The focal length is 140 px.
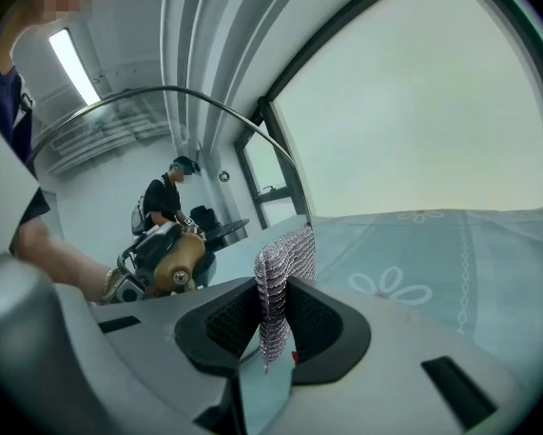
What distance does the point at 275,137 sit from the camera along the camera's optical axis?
3.700 feet

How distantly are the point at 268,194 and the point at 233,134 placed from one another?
91.3 cm

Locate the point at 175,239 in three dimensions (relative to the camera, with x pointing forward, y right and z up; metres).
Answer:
(0.126, -0.094, -0.022)

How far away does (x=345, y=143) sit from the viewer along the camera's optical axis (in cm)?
75.1

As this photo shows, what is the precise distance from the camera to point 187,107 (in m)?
1.06

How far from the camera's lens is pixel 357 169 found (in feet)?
2.50

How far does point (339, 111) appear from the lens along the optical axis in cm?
68.3

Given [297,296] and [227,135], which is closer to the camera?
[297,296]

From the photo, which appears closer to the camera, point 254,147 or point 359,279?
point 359,279

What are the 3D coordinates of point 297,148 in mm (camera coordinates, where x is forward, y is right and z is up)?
(1118, 216, 576)

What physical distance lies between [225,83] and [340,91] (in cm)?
101.4

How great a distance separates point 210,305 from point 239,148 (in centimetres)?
211.1

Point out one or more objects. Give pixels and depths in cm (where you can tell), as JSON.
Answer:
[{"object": "silvery mesh scrubber", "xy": [280, 285]}, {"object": "knob", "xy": [180, 262], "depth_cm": 11.8}, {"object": "lid", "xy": [212, 111], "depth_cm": 132.6}]

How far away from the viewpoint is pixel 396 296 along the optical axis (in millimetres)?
160

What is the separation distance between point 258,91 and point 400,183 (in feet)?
4.10

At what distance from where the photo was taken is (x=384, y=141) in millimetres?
558

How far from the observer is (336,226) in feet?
1.68

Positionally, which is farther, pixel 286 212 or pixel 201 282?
pixel 286 212
